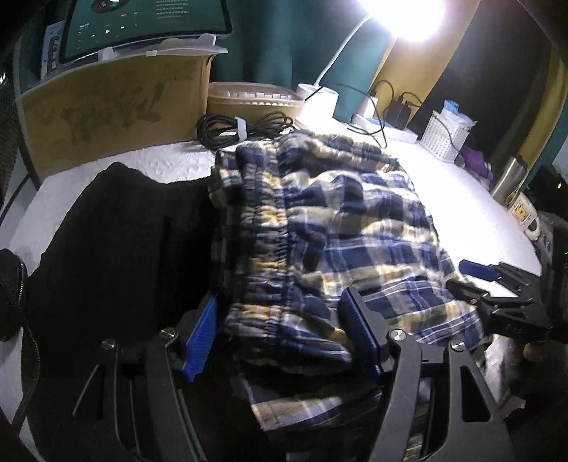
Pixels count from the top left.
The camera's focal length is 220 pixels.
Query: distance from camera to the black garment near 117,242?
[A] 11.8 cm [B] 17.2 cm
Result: A
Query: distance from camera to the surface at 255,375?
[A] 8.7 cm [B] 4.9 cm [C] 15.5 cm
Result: A
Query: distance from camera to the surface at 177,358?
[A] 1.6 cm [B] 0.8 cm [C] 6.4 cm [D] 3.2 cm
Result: C
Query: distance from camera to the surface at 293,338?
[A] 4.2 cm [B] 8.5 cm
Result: B
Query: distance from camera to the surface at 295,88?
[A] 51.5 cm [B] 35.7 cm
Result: B
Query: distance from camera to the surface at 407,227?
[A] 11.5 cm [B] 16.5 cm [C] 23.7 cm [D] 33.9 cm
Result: B
